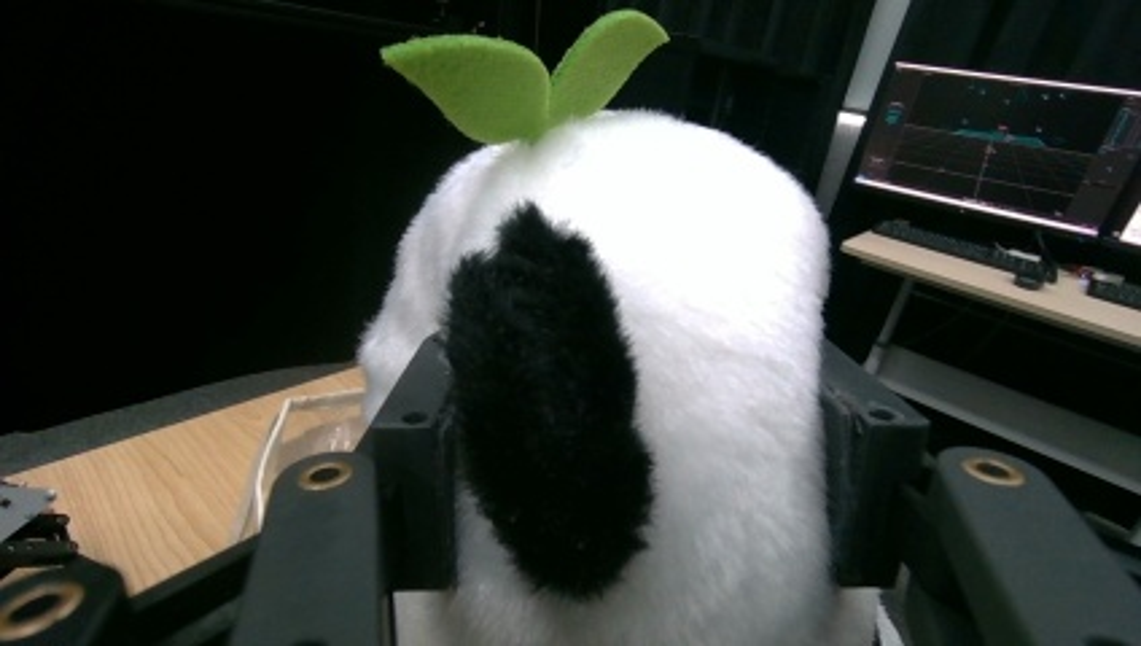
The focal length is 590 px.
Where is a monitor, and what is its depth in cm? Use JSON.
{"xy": [1013, 149], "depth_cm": 147.2}
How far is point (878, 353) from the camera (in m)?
1.780
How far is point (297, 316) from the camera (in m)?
1.561
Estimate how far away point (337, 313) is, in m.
1.624
